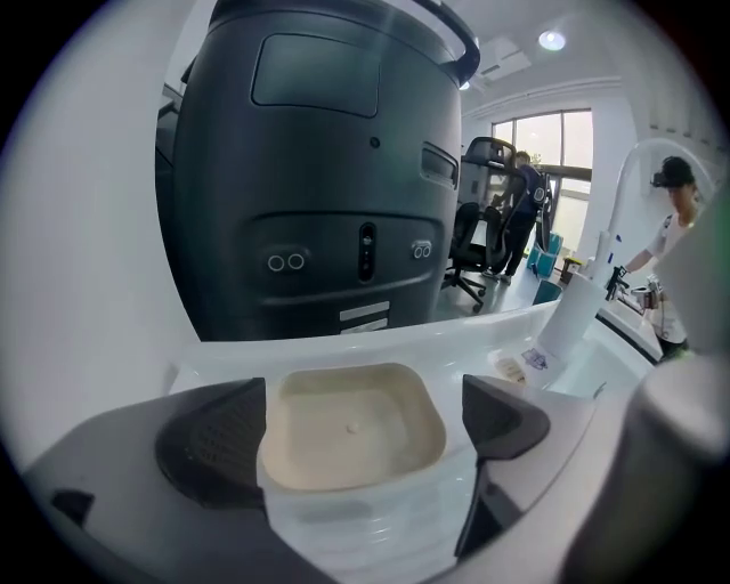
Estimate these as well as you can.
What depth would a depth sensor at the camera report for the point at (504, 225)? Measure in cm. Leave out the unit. 91
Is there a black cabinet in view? yes
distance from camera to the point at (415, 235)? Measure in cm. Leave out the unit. 28
